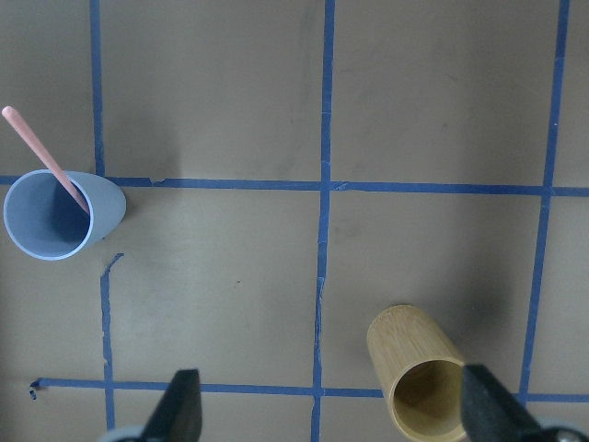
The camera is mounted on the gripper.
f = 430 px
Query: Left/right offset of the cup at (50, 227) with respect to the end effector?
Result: Left 9.9 in
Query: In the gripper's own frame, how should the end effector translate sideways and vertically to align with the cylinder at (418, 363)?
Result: Right 3.5 in, down 3.2 in
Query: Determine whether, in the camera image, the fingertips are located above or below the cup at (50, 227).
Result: Below
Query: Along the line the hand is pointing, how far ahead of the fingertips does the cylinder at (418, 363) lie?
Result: 7.4 in
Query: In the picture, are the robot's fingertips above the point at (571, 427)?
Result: Yes
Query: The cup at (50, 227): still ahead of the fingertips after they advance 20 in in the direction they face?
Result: No
